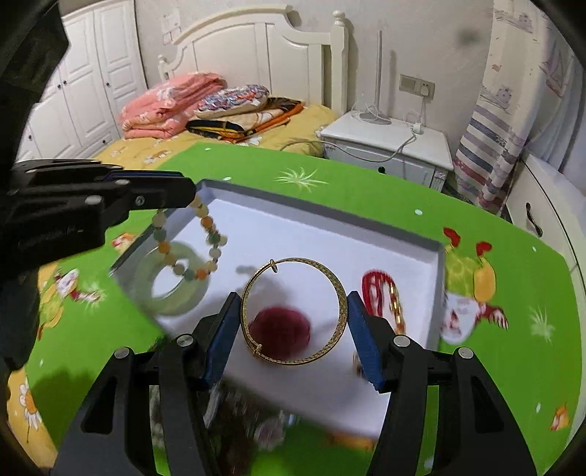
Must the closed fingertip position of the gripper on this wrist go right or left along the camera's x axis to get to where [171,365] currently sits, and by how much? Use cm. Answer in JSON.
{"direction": "left", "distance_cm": 4.2}

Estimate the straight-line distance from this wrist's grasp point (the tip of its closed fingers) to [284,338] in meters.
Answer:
0.04

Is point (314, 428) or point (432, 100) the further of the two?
point (432, 100)

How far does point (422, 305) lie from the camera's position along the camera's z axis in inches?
6.70

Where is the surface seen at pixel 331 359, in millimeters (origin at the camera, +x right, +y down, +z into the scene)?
(27, 87, 150)

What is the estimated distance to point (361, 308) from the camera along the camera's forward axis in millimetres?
99

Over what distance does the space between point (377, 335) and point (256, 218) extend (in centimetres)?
20.2

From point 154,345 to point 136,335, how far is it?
0.03 meters

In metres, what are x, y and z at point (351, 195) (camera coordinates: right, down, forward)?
(0.073, -0.060, 0.278)

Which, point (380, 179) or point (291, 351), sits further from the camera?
point (380, 179)

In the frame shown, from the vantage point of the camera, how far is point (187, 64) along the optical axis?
1154mm

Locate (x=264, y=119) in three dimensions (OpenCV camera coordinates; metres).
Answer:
(-0.129, -0.537, 0.881)

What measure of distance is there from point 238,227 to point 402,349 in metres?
0.21

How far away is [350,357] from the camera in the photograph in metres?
0.15

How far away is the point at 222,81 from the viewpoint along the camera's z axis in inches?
45.31

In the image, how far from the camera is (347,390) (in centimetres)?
13.3

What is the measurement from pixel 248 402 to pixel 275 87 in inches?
54.98

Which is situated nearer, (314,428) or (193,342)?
(193,342)

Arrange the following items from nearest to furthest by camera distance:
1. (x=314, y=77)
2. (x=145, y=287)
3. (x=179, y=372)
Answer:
(x=179, y=372), (x=145, y=287), (x=314, y=77)

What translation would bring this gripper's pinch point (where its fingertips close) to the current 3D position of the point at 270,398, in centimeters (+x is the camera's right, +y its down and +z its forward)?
(-1.8, 7.3, 0.1)

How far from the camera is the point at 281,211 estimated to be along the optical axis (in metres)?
0.25

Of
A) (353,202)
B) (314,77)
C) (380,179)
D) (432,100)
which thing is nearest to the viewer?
(353,202)

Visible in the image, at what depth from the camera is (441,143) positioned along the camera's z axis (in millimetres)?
754

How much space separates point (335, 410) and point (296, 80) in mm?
1334

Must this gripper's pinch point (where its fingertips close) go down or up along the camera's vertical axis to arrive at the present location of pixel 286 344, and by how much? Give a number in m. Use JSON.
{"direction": "down", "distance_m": 0.034}

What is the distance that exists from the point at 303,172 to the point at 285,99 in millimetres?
946

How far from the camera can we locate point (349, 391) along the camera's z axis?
132 mm
